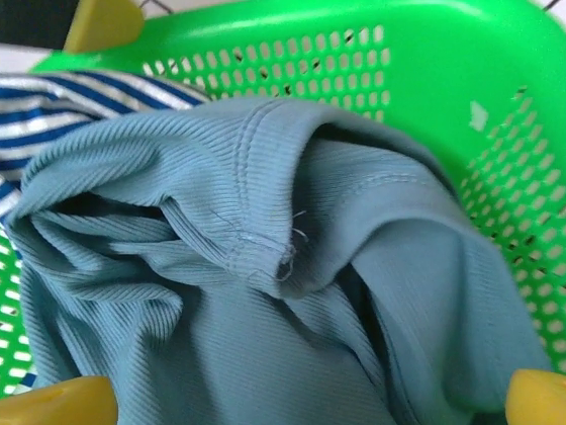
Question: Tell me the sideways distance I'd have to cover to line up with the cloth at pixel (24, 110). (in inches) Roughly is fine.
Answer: 4 to the left

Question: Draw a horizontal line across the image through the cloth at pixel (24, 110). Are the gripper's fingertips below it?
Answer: yes

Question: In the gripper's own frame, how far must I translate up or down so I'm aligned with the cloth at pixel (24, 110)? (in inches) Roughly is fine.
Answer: 2 up

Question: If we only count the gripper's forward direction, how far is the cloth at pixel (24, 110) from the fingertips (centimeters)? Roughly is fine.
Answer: 9

